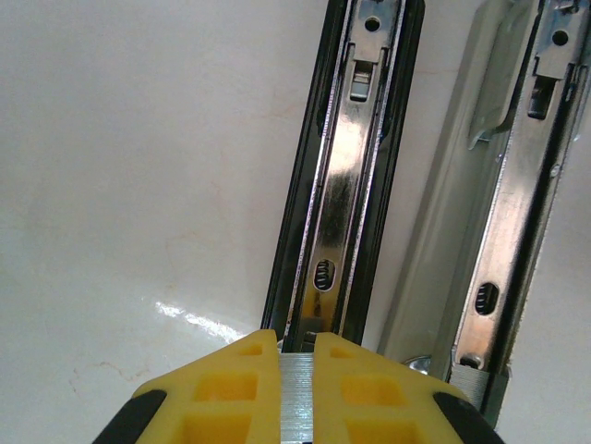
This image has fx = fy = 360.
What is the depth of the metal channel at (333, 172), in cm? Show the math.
True size ≈ 1.5 cm
Opposite edges: (316, 169), (366, 179)
Size in pixels = √((366 - 316)² + (179 - 169)²) = 51 px
Depth = focal length × true size / size in pixels = 360 × 1.5 / 51 = 10.6 cm
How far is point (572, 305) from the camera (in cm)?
12.1
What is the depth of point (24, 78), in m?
0.146
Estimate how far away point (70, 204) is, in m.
0.146
